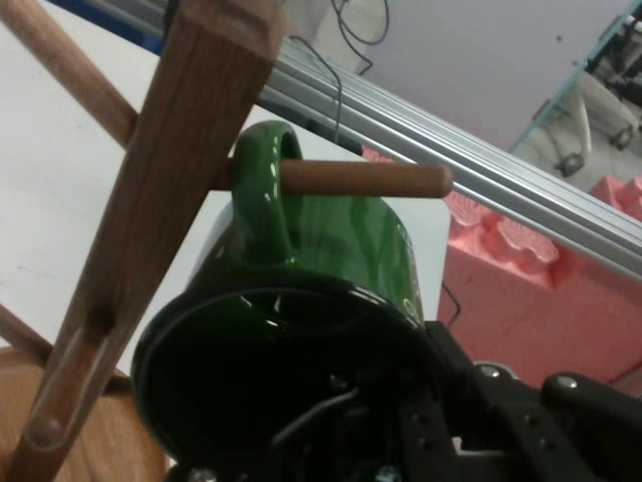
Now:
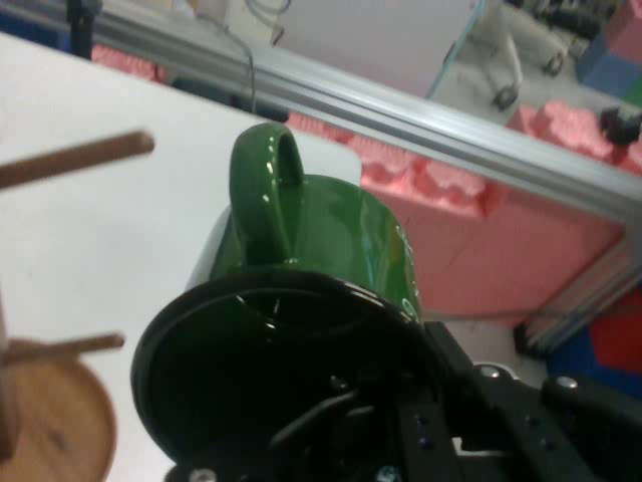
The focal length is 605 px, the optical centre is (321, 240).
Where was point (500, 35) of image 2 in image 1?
[571, 99]
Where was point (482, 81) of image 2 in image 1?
[547, 144]
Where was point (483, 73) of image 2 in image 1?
[548, 136]
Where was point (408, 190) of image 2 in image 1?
[475, 247]
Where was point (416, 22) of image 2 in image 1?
[512, 74]
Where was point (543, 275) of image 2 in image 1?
[605, 359]
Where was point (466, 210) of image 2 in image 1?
[535, 278]
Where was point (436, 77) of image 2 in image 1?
[523, 133]
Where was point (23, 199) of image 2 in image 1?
[95, 202]
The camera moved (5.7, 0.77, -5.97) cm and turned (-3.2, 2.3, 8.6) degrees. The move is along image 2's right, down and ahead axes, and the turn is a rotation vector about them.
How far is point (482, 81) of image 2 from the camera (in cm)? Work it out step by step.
Same point in image 1: (547, 144)
Lens distortion: small
Without the rotation = (547, 144) rotated by (3.2, -2.3, -8.6) degrees = (503, 80)
Disparity in x = 503 - 482 = 21 px
Pixels from centre = 503 - 321 = 182 px
Depth = (focal length × move right - pixels from centre × move ahead) / disparity = (605 × 5.7 - 182 × (-5.97)) / 21 = (3448.5 - (-1086.54)) / 21 = 4535.04 / 21 = 216.0 cm
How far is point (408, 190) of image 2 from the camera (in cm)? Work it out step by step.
Same point in image 1: (475, 247)
Lens distortion: small
Without the rotation = (475, 247) rotated by (3.2, -2.3, -8.6) degrees = (447, 192)
Disparity in x = 447 - 408 = 39 px
Pixels from centre = 447 - 321 = 126 px
Depth = (focal length × move right - pixels from centre × move ahead) / disparity = (605 × 5.7 - 126 × (-5.97)) / 39 = (3448.5 - (-752.22)) / 39 = 4200.72 / 39 = 107.7 cm
